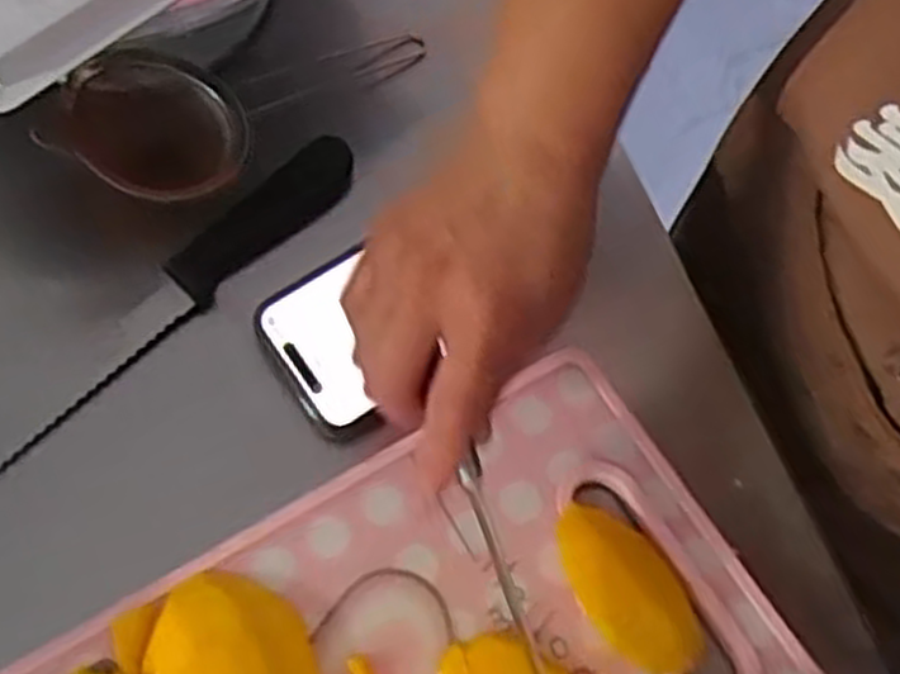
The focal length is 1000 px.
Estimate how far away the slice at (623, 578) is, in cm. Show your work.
Edge pixels: (568, 505), (690, 673)
Actual size ≈ 9.3 cm
Apparent size = √((690 − 568)² + (673 − 505)²) = 208 px
Depth = focal length × actual size ÷ apparent size = 1000 × 9.3 ÷ 208 = 44.7 cm
